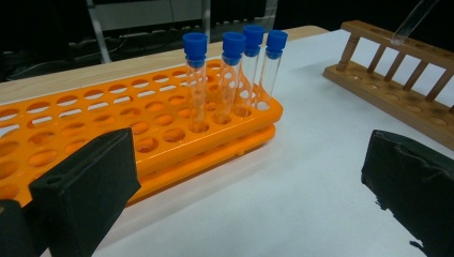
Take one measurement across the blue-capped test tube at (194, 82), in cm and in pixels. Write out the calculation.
Actual span ≈ 1.3 cm
Endpoints: (186, 82), (205, 82)
Span in pixels = 205 - 186 = 19 px
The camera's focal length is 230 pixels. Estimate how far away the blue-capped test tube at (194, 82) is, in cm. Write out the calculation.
Depth = focal length · actual span / span in pixels = 230 · 1.3 / 19 = 15.7 cm
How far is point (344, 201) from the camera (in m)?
0.208
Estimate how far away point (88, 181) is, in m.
0.063
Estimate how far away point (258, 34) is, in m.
0.169
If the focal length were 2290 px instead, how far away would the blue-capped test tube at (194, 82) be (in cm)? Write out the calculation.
Depth = focal length · actual span / span in pixels = 2290 · 1.3 / 19 = 156.7 cm
